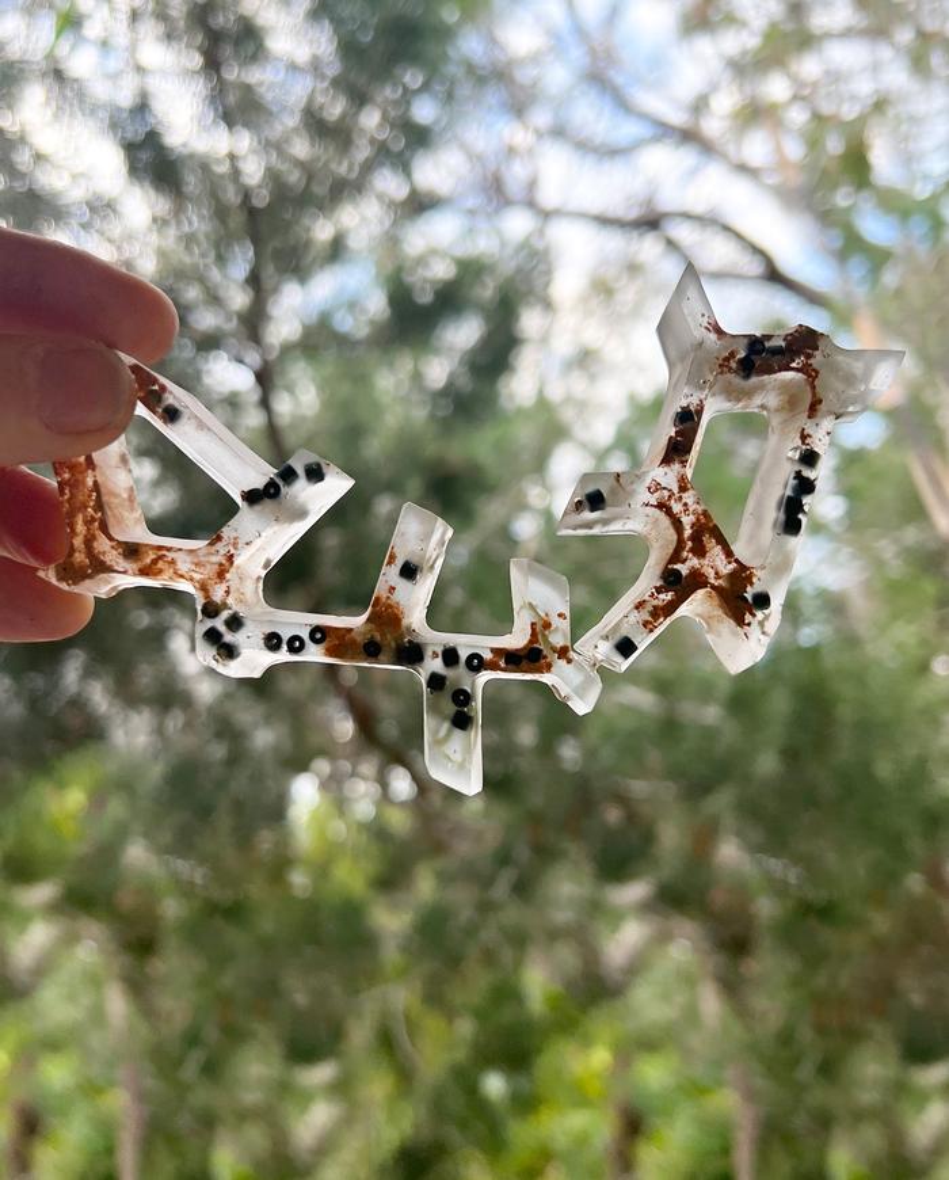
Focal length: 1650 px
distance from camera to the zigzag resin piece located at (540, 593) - 0.227m.
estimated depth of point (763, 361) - 0.224m.
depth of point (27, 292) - 0.224m.
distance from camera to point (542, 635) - 0.226m.
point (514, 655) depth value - 0.226m.
